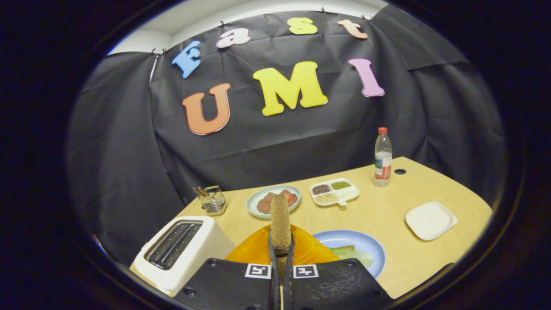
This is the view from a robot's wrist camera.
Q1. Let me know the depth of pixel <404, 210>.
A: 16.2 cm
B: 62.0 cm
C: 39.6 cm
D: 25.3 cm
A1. D

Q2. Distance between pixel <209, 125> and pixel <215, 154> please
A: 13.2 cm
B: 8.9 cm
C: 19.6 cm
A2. C

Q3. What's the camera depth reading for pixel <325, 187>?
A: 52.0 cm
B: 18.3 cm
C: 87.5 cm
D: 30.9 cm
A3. A

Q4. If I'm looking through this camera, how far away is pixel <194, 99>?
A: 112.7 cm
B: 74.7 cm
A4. B

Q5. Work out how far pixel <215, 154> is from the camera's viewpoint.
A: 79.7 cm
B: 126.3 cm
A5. A

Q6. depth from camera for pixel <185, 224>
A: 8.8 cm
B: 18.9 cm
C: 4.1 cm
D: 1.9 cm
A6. B

